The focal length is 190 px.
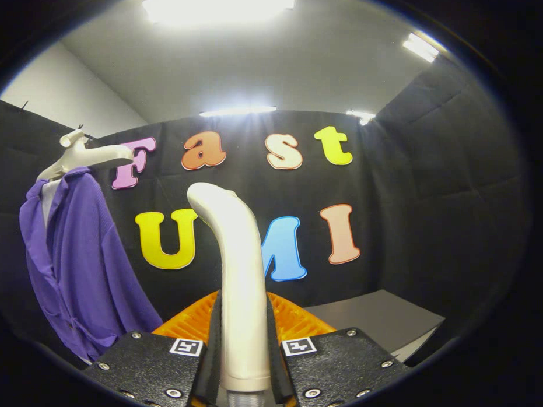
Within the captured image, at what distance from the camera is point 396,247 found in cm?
68.6

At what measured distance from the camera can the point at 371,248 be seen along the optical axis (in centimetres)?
77.8

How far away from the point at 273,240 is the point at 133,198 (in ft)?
2.24

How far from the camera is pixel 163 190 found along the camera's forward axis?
0.77 metres

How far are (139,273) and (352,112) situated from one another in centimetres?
347.3

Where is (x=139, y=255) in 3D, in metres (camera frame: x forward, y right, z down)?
(0.651, -0.559, 0.256)

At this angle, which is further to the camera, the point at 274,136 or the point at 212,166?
the point at 274,136

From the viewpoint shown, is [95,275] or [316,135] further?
[316,135]

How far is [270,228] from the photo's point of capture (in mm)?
773

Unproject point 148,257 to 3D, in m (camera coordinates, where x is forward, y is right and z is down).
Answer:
(0.659, -0.515, 0.264)

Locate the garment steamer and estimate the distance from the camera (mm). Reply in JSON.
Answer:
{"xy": [240, 284], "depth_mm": 110}

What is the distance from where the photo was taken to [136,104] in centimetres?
180.0

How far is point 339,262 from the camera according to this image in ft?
2.48

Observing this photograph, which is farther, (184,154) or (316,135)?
(316,135)

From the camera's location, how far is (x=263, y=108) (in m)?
2.62

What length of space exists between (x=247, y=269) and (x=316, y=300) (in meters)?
0.75

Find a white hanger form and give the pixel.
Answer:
(82, 157)

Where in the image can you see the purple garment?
[82,266]

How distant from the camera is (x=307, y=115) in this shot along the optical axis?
99.0 centimetres

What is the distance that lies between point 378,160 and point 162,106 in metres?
2.74
